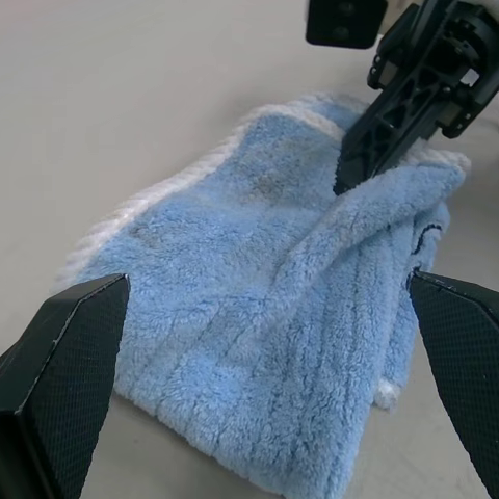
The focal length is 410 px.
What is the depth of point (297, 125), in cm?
21.4
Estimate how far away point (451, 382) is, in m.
0.083
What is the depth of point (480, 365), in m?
0.073
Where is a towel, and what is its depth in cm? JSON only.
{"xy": [269, 330], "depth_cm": 14.7}
